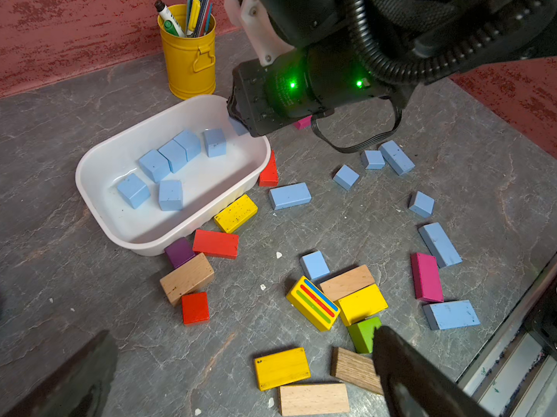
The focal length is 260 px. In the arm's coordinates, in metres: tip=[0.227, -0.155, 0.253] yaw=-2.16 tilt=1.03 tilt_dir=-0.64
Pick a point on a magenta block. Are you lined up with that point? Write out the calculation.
Magenta block: pixel (428, 291)
Going straight down, the gripper lands at: (225, 358)
Error right in the picture ≈ 0.270 m
Error up in the picture ≈ 0.073 m
Picture right, in the arm's axes = (cos(yaw), sin(yaw)) = (cos(-2.16), sin(-2.16)) = (-0.556, -0.831)
Picture up, in the arm's axes = (-sin(yaw), cos(yaw)) = (0.831, -0.556)
Move = error right × picture right + error up × picture up = 0.270 × (-0.556, -0.831) + 0.073 × (0.831, -0.556) = (-0.089, -0.265) m
Goal = tip + move = (0.227, -0.155) + (-0.089, -0.265) = (0.138, -0.420) m
Length of the move = √((-0.089)² + (-0.265)²) = 0.280 m
Lined up (within 0.02 m)? 0.280 ≥ 0.02, so no
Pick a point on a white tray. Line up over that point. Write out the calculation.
White tray: pixel (143, 228)
Going straight down, the gripper lands at: (225, 358)
Error right in the picture ≈ -0.119 m
Error up in the picture ≈ 0.146 m
Picture right, in the arm's axes = (cos(yaw), sin(yaw)) = (cos(-2.16), sin(-2.16)) = (-0.556, -0.831)
Picture up, in the arm's axes = (-sin(yaw), cos(yaw)) = (0.831, -0.556)
Move = error right × picture right + error up × picture up = -0.119 × (-0.556, -0.831) + 0.146 × (0.831, -0.556) = (0.187, 0.018) m
Goal = tip + move = (0.227, -0.155) + (0.187, 0.018) = (0.414, -0.137) m
Length of the move = √(0.187² + 0.018²) = 0.188 m
Lined up before the move (within 0.02 m)? 0.188 ≥ 0.02, so no
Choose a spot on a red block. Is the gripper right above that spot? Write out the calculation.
Red block: pixel (218, 244)
Going straight down, the gripper lands at: (225, 358)
Error right in the picture ≈ -0.015 m
Error up in the picture ≈ 0.123 m
Picture right, in the arm's axes = (cos(yaw), sin(yaw)) = (cos(-2.16), sin(-2.16)) = (-0.556, -0.831)
Picture up, in the arm's axes = (-sin(yaw), cos(yaw)) = (0.831, -0.556)
Move = error right × picture right + error up × picture up = -0.015 × (-0.556, -0.831) + 0.123 × (0.831, -0.556) = (0.111, -0.056) m
Goal = tip + move = (0.227, -0.155) + (0.111, -0.056) = (0.338, -0.211) m
Length of the move = √(0.111² + (-0.056)²) = 0.124 m
Lined up (within 0.02 m)? 0.124 ≥ 0.02, so no
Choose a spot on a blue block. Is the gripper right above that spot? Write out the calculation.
Blue block: pixel (436, 239)
Going straight down, the gripper lands at: (225, 358)
Error right in the picture ≈ 0.309 m
Error up in the picture ≈ 0.143 m
Picture right, in the arm's axes = (cos(yaw), sin(yaw)) = (cos(-2.16), sin(-2.16)) = (-0.556, -0.831)
Picture up, in the arm's axes = (-sin(yaw), cos(yaw)) = (0.831, -0.556)
Move = error right × picture right + error up × picture up = 0.309 × (-0.556, -0.831) + 0.143 × (0.831, -0.556) = (-0.053, -0.336) m
Goal = tip + move = (0.227, -0.155) + (-0.053, -0.336) = (0.174, -0.491) m
Length of the move = √((-0.053)² + (-0.336)²) = 0.340 m
Lined up (within 0.02 m)? 0.340 ≥ 0.02, so no
